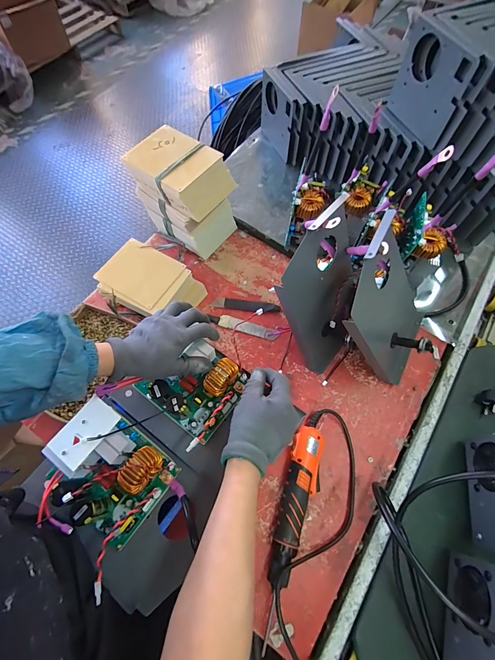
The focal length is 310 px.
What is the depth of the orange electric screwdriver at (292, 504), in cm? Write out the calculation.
Edges: (314, 423), (277, 586)
Actual size parallel to the image plane: about 26.8 cm
Apparent size = sqrt((314 - 277)^2 + (586 - 423)^2) = 167 px
Distance = focal length * actual size / apparent size = 310 * 26.8 / 167 = 49.7 cm
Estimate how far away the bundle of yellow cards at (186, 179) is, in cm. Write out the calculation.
Edges: (144, 138), (220, 203)
Actual size parallel to the image plane: about 19.7 cm
Apparent size = sqrt((220 - 144)^2 + (203 - 138)^2) = 100 px
Distance = focal length * actual size / apparent size = 310 * 19.7 / 100 = 61.1 cm
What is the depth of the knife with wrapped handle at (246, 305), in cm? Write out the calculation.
Edges: (213, 301), (280, 310)
Actual size parallel to the image plane: about 14.5 cm
Apparent size = sqrt((280 - 213)^2 + (310 - 301)^2) = 68 px
Distance = focal length * actual size / apparent size = 310 * 14.5 / 68 = 66.1 cm
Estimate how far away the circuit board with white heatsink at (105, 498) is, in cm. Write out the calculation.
Edges: (54, 436), (151, 514)
Actual size parallel to the image plane: about 16.4 cm
Apparent size = sqrt((151 - 54)^2 + (514 - 436)^2) = 124 px
Distance = focal length * actual size / apparent size = 310 * 16.4 / 124 = 41.0 cm
